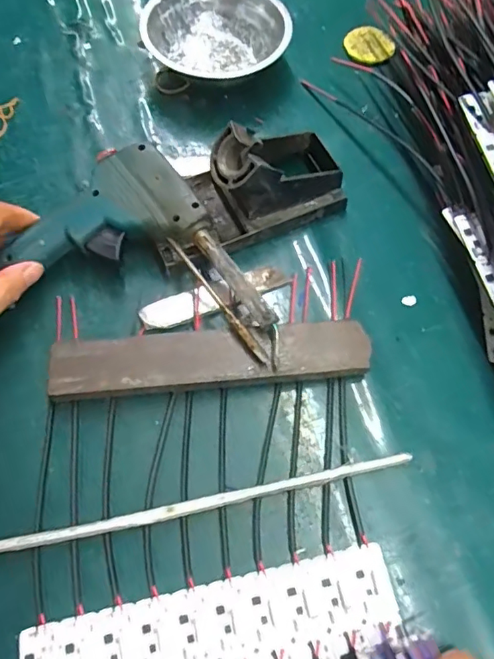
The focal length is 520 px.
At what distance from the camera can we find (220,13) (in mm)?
461

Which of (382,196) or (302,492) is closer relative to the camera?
(302,492)

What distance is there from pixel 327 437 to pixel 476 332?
0.420 ft

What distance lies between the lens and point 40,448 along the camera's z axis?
324 millimetres

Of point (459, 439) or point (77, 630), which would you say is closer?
point (77, 630)

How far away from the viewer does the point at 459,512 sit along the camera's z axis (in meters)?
0.317

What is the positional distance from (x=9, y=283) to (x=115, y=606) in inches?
7.69

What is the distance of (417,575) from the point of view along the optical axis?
30.5 centimetres

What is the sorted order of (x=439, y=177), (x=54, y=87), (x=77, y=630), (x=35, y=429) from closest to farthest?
(x=77, y=630), (x=35, y=429), (x=439, y=177), (x=54, y=87)

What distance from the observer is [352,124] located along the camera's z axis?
1.395 ft

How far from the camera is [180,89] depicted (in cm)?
44.0

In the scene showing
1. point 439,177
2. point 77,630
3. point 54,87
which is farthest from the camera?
point 54,87

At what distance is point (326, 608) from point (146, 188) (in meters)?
0.279

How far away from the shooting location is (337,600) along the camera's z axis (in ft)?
0.974

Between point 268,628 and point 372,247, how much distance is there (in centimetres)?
25.5

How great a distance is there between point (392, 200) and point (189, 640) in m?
0.326

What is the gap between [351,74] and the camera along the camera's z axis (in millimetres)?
451

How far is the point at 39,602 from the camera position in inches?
11.42

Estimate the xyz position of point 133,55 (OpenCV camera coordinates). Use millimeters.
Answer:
(-104, -251, 455)

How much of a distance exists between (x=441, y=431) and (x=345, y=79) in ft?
1.025

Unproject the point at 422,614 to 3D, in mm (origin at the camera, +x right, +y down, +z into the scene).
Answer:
(96, 154, 297)

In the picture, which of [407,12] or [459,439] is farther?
[407,12]

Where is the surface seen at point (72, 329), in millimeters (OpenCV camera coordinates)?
(-120, -1, 358)
